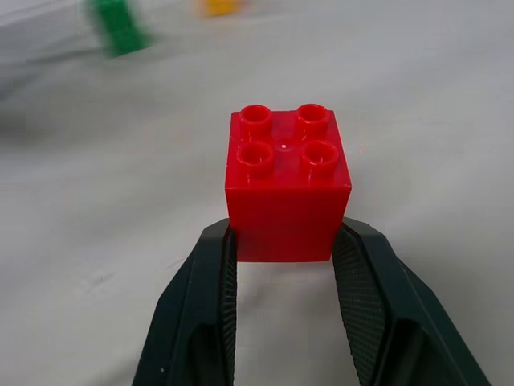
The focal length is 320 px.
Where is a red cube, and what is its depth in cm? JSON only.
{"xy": [287, 190], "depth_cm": 7.7}
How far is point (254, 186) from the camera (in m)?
0.077
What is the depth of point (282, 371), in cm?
6.9
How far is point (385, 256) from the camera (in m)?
0.070
